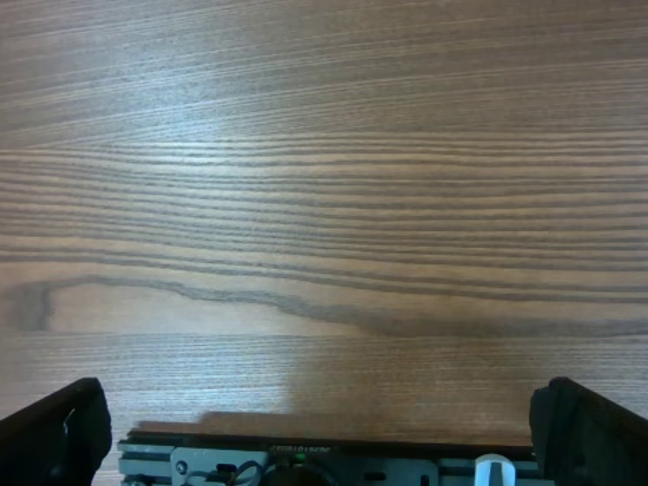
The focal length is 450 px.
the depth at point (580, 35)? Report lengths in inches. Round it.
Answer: 12 in
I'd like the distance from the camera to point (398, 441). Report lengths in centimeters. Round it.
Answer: 34 cm
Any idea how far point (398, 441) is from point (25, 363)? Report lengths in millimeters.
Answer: 320 mm
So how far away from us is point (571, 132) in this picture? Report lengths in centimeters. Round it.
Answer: 30 cm
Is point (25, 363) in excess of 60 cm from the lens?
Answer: no
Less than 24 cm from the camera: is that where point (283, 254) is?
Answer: no
